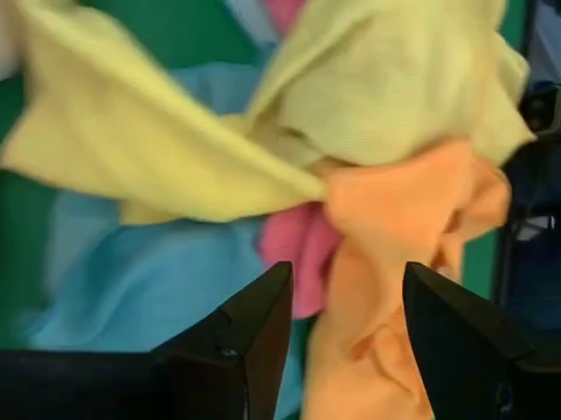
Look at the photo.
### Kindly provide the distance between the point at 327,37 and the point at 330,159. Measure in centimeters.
Estimated: 8.2 cm.

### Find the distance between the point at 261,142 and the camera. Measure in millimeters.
I'd say 251 mm.

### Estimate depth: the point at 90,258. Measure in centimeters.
The depth is 22.9 cm.

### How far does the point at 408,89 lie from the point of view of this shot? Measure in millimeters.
Approximately 253 mm.

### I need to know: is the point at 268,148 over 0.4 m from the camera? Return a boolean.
False

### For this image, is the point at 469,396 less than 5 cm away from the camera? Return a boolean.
False

